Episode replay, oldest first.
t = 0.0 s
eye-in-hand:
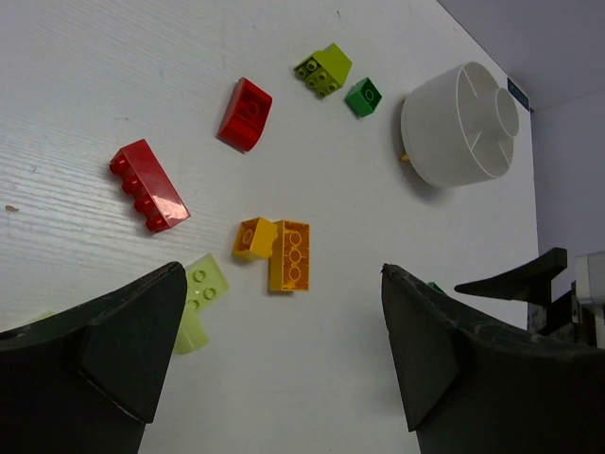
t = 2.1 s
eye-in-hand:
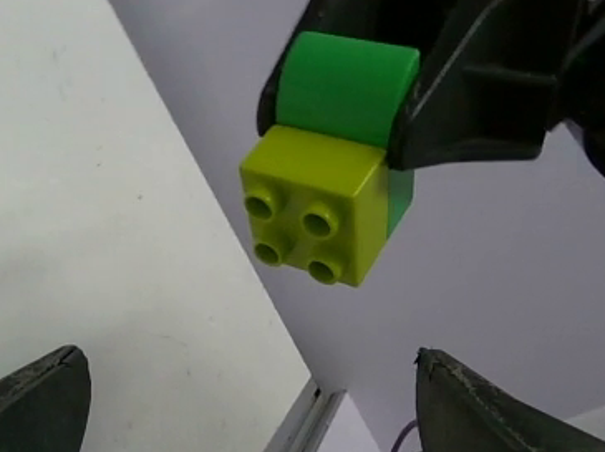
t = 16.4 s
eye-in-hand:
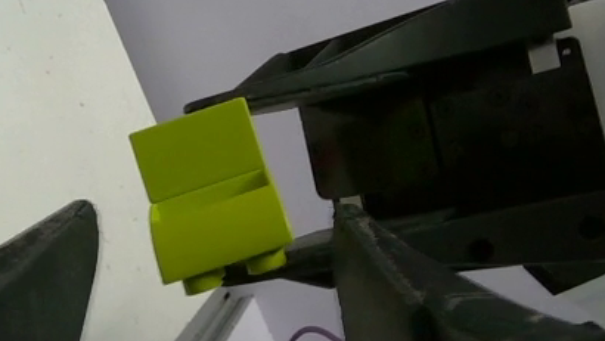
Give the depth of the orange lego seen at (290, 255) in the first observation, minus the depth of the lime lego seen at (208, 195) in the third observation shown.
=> 19.1 centimetres
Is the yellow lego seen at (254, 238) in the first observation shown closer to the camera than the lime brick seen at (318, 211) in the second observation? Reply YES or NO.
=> NO
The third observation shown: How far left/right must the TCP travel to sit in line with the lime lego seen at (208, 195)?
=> Left: 0.1 centimetres
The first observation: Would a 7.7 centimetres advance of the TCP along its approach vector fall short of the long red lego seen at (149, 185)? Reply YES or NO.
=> YES
